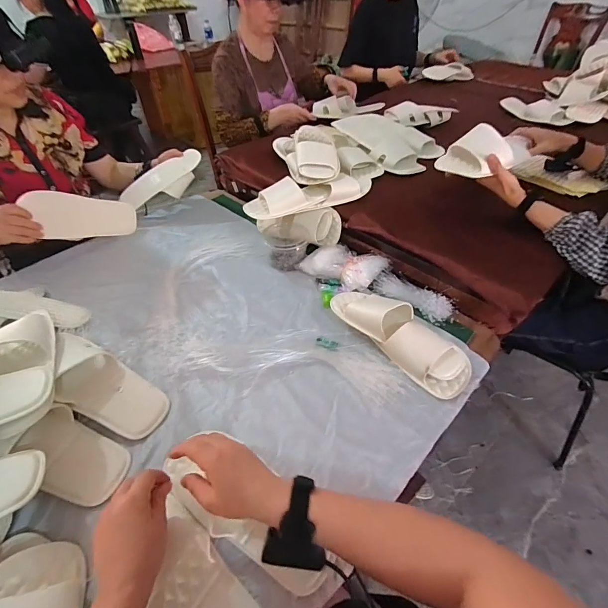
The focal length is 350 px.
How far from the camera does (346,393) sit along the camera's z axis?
0.60m

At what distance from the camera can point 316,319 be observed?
0.73m

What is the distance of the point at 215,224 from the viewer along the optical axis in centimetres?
100.3

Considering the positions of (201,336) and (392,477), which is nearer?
(392,477)

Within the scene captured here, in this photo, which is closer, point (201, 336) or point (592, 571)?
point (201, 336)

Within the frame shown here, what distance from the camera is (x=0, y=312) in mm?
677

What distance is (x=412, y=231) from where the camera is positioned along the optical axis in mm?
828

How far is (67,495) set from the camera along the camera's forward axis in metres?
0.49

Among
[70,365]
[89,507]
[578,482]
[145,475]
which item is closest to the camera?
[145,475]

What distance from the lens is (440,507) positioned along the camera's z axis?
3.587ft

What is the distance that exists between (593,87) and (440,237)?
3.333ft

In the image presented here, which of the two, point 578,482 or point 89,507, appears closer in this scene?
point 89,507

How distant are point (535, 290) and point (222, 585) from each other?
0.71 metres

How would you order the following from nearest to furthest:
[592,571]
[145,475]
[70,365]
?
1. [145,475]
2. [70,365]
3. [592,571]

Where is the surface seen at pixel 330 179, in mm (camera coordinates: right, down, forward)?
(65, -302, 848)

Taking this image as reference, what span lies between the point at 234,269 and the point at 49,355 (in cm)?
42.0

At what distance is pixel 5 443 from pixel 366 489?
513 millimetres

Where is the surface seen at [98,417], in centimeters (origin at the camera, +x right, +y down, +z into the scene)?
(-33.2, 18.4, 56.6)

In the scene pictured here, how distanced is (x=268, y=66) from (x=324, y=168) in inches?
30.34

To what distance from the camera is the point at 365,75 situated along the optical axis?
178.1cm

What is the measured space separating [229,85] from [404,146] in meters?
0.69

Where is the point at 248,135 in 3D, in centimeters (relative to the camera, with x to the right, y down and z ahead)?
(-20.8, -63.5, 131.4)

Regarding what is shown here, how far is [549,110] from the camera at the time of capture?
1.28 m
